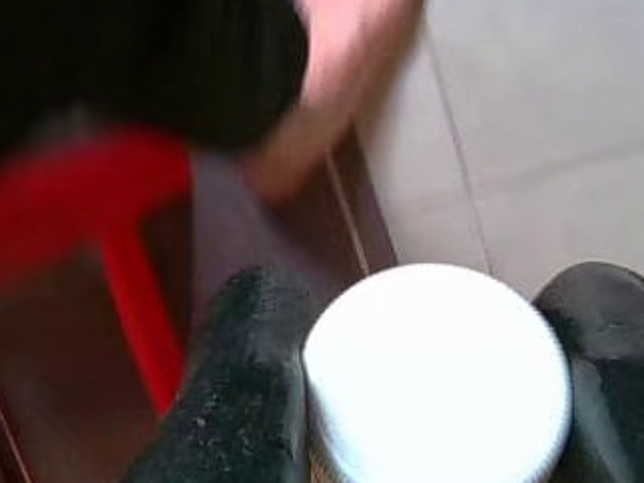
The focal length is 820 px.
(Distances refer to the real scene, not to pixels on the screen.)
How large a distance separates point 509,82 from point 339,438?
597 millimetres

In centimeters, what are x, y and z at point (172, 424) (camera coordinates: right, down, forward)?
(-1.3, 1.6, 6.9)

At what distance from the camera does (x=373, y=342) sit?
0.08 meters

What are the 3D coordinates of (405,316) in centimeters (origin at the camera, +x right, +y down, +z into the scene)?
(0.9, 0.8, 8.4)

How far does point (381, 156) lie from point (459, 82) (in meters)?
0.09

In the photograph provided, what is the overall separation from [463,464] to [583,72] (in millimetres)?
592

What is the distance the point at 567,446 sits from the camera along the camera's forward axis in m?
0.07

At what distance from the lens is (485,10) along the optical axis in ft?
2.08

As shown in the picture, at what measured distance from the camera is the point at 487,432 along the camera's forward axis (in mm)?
74

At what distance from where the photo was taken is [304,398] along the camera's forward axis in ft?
0.24

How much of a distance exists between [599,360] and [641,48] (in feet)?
1.92

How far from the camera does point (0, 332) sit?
0.88m

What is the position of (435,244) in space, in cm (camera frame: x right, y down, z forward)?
(9.8, 0.3, 68.4)

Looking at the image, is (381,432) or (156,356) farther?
(156,356)

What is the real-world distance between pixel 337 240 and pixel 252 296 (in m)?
0.63

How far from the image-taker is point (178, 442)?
0.215 feet

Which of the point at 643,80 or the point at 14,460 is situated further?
the point at 14,460

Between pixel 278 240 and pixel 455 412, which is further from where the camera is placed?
pixel 278 240

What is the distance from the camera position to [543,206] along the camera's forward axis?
2.110ft

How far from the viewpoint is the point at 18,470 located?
91.0cm

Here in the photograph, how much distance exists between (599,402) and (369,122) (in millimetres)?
624

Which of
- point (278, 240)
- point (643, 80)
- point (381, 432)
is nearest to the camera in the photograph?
point (381, 432)

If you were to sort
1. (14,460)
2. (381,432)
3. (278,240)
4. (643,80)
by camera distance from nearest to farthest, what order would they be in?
(381,432), (643,80), (278,240), (14,460)
